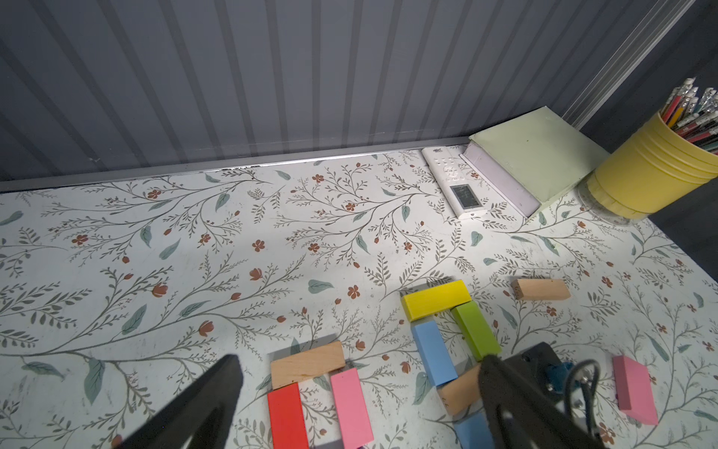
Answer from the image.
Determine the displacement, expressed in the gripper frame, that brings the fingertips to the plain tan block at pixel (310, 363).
50 millimeters to the left; 154 millimeters down; 111 millimeters forward

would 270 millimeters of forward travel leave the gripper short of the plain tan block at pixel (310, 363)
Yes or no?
no

